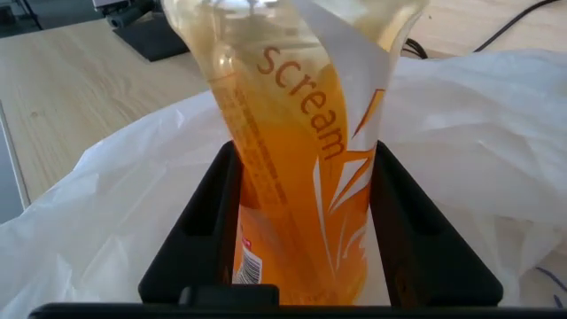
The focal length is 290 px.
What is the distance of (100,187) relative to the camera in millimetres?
216

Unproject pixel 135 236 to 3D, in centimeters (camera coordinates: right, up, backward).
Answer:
(-9.4, -5.0, -18.6)

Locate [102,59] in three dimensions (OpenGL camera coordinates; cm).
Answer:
(-27.6, 15.4, -44.3)

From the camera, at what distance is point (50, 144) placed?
270 millimetres

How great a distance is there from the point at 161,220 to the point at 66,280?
59 mm

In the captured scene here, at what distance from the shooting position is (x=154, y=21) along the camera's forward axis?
0.558 meters

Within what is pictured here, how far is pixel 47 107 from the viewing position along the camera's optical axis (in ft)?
1.087

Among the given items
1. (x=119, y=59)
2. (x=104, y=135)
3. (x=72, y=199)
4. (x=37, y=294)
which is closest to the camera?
(x=37, y=294)

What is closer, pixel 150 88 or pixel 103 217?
pixel 103 217

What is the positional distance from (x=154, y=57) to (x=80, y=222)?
29.3cm

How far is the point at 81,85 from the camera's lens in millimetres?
373

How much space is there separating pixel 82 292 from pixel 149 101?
21.8cm

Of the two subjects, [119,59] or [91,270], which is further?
[119,59]

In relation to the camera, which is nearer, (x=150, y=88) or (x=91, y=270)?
(x=91, y=270)

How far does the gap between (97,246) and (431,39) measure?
0.439 metres

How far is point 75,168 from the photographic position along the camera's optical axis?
0.776 ft

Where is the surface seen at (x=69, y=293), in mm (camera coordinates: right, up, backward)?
(-117, -74, -159)

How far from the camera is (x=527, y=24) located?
0.311 m

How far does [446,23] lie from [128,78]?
16.52 inches

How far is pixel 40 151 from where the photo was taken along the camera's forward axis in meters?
0.262

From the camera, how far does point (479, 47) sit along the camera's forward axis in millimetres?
350

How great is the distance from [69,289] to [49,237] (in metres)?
0.048

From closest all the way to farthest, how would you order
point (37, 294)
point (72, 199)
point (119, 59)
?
point (37, 294) < point (72, 199) < point (119, 59)
